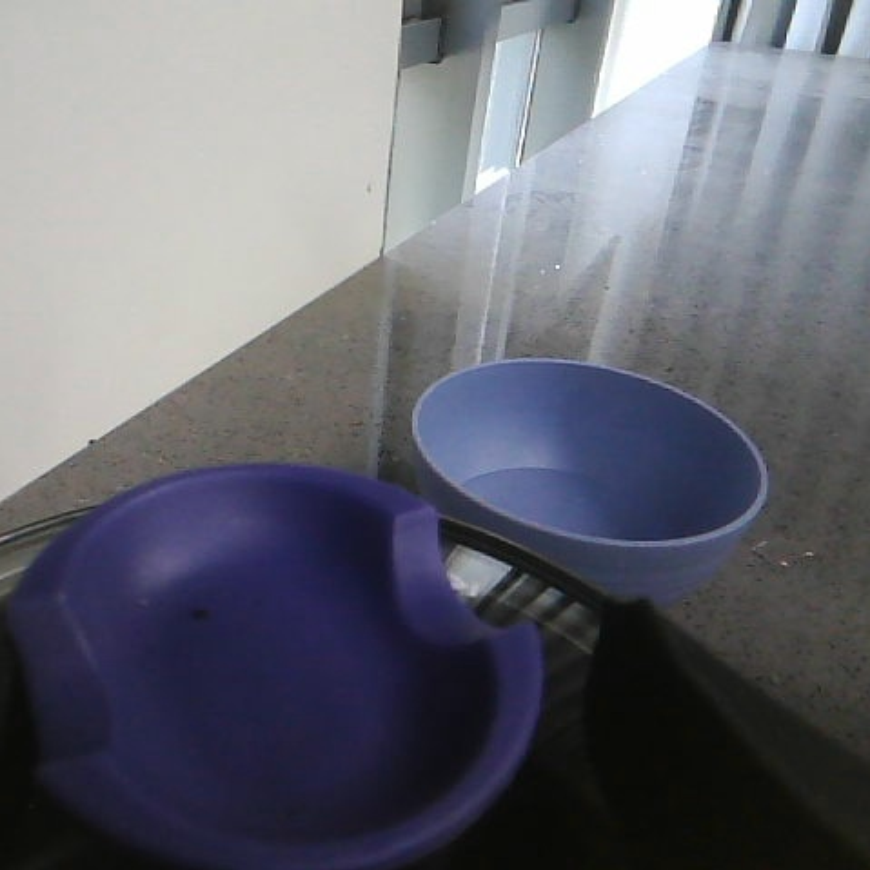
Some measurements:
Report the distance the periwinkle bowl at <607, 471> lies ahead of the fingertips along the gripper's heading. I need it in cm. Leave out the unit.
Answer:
31.4
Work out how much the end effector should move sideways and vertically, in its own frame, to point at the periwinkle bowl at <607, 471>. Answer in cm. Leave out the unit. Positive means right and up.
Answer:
(14.3, -12.2)
